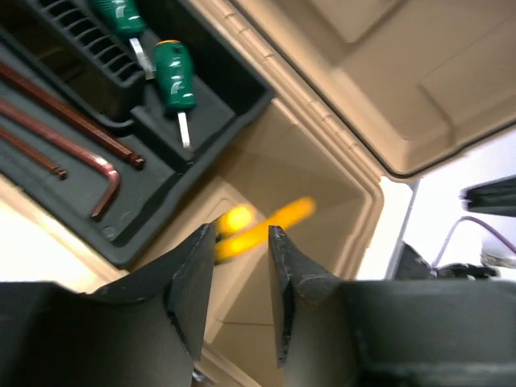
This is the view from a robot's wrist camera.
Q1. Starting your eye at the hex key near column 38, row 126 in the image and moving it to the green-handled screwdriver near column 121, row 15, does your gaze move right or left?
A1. Right

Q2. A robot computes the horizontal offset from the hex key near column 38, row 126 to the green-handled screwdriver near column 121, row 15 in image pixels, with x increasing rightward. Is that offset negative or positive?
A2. Positive

